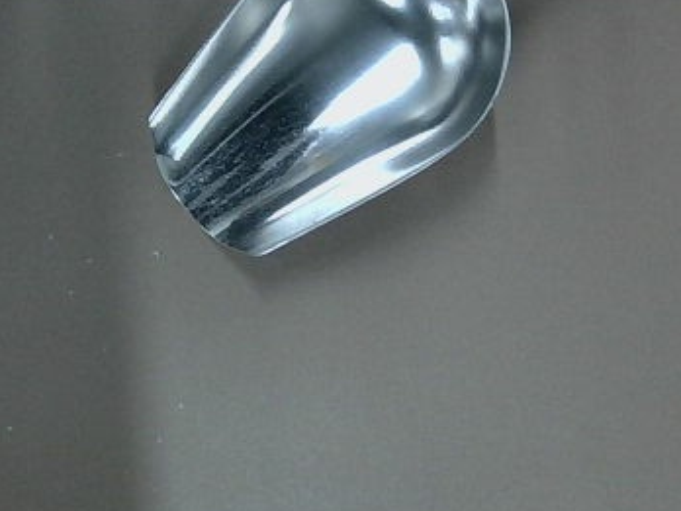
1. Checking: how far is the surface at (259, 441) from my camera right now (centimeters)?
36.9 cm
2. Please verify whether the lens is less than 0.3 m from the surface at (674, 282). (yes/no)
no
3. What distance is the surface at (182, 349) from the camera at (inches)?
14.4 in
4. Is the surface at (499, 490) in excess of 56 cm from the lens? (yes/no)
no
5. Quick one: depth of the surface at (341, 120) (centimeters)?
34.1 cm
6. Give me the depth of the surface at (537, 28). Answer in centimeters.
37.0 cm
